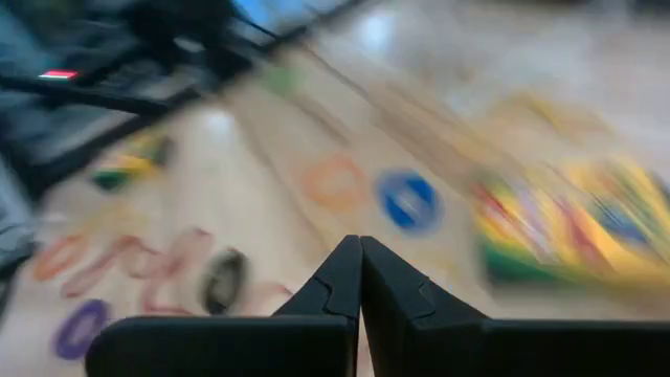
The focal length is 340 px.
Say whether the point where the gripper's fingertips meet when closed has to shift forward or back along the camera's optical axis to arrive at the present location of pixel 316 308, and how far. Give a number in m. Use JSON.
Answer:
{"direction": "back", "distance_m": 0.048}

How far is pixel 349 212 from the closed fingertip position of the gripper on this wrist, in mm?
185

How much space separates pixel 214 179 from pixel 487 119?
0.992 ft

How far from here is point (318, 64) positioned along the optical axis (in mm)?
518

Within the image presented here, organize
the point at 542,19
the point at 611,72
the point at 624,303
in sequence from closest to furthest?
the point at 624,303 < the point at 611,72 < the point at 542,19

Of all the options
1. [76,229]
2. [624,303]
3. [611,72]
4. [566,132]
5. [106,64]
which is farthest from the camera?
[106,64]

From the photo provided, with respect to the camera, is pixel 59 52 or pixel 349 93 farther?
pixel 59 52

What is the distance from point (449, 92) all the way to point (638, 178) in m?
0.197

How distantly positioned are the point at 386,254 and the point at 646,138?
0.875ft

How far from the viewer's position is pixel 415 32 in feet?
1.558

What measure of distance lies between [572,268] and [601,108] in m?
0.173

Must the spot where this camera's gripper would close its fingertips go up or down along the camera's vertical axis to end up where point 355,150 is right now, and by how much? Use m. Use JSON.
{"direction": "up", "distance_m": 0.060}

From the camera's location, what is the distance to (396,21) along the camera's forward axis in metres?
0.524

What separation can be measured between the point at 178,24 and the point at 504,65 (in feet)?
1.578

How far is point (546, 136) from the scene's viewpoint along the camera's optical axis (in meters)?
0.273

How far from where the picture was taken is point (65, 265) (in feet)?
1.286

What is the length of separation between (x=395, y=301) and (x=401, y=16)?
1.850 ft

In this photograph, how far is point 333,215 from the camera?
298 mm

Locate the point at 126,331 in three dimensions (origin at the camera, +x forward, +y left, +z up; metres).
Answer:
(0.034, 0.021, -0.014)

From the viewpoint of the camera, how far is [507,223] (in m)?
0.205

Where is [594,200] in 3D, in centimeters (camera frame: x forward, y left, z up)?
(19.6, -15.3, -0.5)

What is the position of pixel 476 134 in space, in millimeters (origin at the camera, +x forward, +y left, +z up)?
(303, -130, 51)

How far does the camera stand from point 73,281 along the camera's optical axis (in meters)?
0.366

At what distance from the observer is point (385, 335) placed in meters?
0.072

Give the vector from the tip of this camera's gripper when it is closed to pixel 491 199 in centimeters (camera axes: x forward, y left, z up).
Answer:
(11.1, -9.3, 1.3)

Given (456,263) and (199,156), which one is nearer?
(456,263)

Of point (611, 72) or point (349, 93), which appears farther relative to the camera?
point (349, 93)
